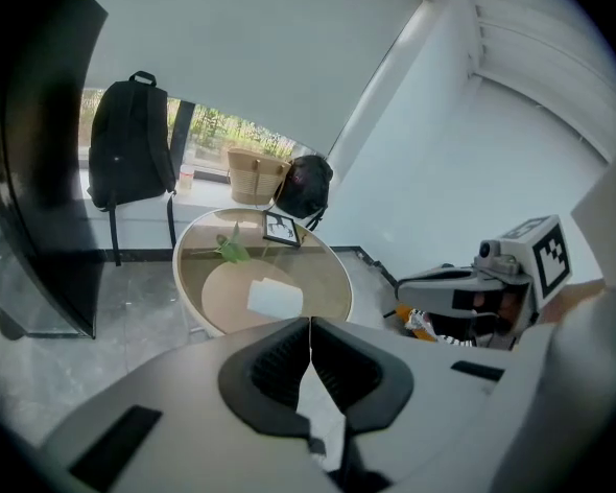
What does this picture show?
A gripper's-eye view of a bright room with a small table, some bags near a window and another gripper-like device off to the right.
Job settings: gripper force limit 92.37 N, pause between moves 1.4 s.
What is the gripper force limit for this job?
The gripper force limit is 92.37 N.
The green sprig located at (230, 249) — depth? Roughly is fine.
Approximately 441 mm
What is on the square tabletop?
The tabletop is round, not square; it holds a green leafy sprig, a framed picture and a pale sheet-like item.
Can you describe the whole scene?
A gripper with black fingertips points towards a table with a few items on it, in a room with white walls and a grey floor. Behind the table, bags sit along a window ledge beneath a lowered blind, with greenery visible outside. On the right is another device carrying a black-and-white square marker.
